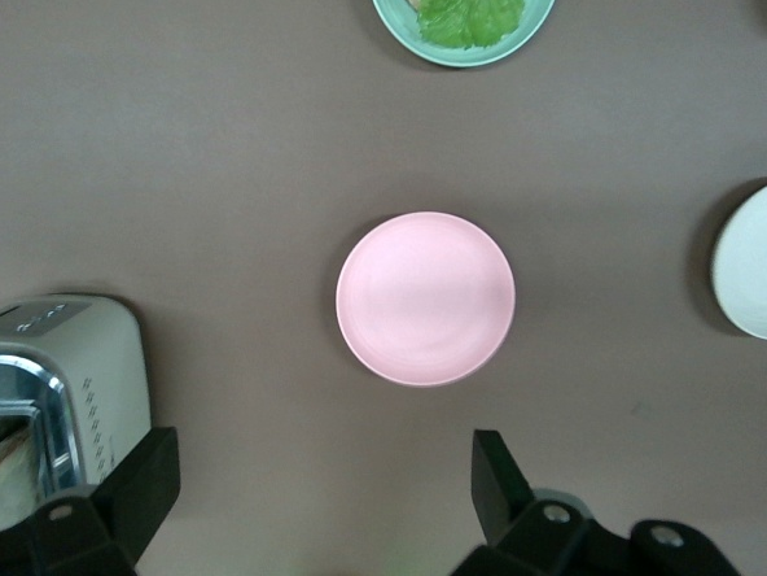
**Question:** Find: distance between gripper tips and the pink plate at column 425, row 283. Answer in cm. Tell me briefly.
**Answer:** About 42.4 cm.

